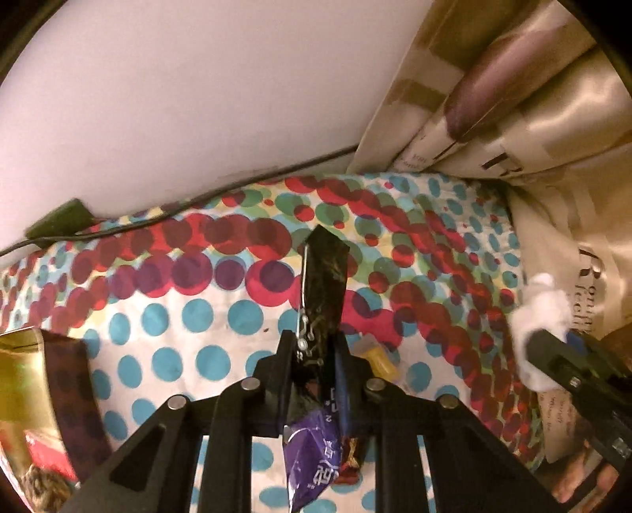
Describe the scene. A black gripper reaches over a white surface covered in colourful dots, with a dark wrapper and a purple packet between its jaws. An open box sits at the left, and shiny beige fabric with printed patterns hangs at the right. A plain pale wall and a dark cable are behind the dotted surface.
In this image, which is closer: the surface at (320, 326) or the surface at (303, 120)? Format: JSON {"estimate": "surface at (320, 326)"}
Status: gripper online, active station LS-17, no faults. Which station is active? Station LS-17
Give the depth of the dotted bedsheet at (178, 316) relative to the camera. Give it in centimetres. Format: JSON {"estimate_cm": 14.8}
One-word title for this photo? Dots
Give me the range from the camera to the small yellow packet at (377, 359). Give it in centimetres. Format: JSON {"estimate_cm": 13.7}
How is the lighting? The scene is lit well enough to see clearly, with a slightly dim, warm tone.
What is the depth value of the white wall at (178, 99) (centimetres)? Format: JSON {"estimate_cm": 10.9}
